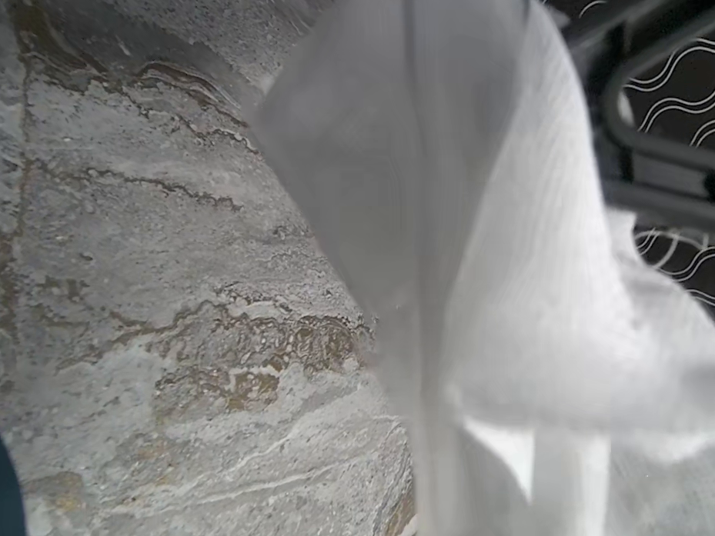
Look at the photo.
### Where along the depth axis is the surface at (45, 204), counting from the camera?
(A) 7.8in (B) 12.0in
(A) 7.8in

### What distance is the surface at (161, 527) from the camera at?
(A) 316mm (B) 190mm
(B) 190mm

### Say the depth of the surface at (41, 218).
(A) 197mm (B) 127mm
(A) 197mm

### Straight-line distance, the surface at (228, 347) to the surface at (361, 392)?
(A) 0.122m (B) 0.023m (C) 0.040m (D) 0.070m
(D) 0.070m

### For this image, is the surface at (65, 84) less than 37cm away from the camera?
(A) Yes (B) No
(A) Yes

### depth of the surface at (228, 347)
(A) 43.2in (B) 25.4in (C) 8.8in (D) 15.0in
(C) 8.8in

